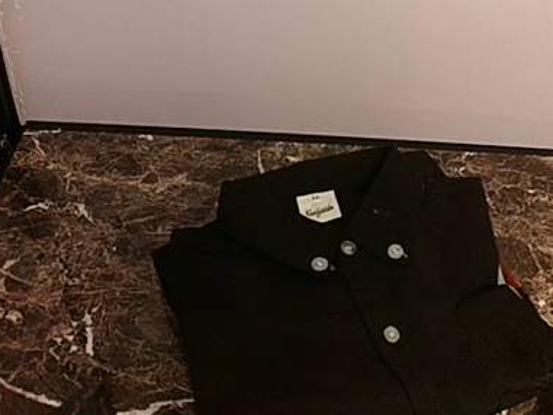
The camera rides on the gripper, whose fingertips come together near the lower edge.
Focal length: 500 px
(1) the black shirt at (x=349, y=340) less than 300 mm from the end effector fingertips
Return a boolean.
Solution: True
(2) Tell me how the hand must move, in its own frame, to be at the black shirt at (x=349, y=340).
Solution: Right by 19 mm, down by 154 mm, forward by 172 mm
